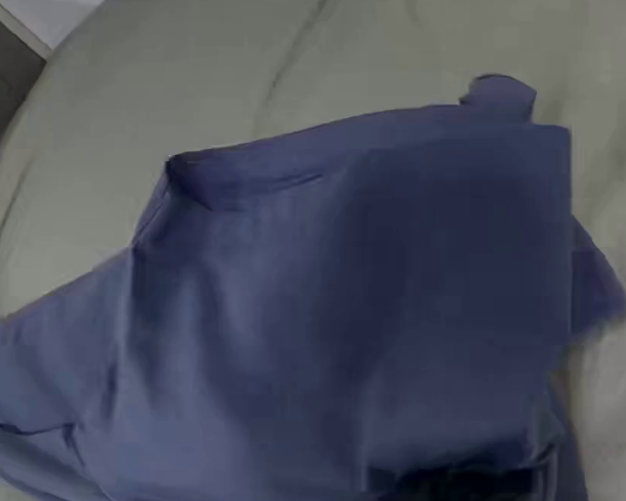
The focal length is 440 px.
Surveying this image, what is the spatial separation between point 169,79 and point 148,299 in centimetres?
25.2

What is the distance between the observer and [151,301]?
200 millimetres

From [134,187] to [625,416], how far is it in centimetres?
32.5

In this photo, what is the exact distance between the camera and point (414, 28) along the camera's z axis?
227mm

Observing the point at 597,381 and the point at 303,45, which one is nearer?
the point at 597,381

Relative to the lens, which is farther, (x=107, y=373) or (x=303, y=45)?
(x=303, y=45)

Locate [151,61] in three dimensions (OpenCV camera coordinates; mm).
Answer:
(-181, -197, 431)

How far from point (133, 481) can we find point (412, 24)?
0.904ft

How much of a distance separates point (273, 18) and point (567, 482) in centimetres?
35.2

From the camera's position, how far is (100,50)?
0.630 metres

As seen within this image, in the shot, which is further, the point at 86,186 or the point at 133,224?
the point at 86,186

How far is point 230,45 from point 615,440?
1.195 feet

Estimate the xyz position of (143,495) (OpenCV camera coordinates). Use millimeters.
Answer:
(-84, 104, 171)

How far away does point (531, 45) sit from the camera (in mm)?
180

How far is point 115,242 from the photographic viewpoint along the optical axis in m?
0.296

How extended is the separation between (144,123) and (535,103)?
1.017 ft

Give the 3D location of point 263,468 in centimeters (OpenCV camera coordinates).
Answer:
(-2.1, 7.4, 14.1)

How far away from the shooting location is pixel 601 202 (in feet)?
0.433

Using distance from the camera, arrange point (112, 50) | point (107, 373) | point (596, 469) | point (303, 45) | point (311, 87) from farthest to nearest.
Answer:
point (112, 50)
point (303, 45)
point (311, 87)
point (107, 373)
point (596, 469)

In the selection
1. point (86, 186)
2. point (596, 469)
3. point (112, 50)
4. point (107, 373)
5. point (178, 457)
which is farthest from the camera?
point (112, 50)

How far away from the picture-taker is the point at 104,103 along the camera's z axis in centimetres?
45.9

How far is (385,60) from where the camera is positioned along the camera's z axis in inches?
8.85

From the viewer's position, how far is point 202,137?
0.941ft
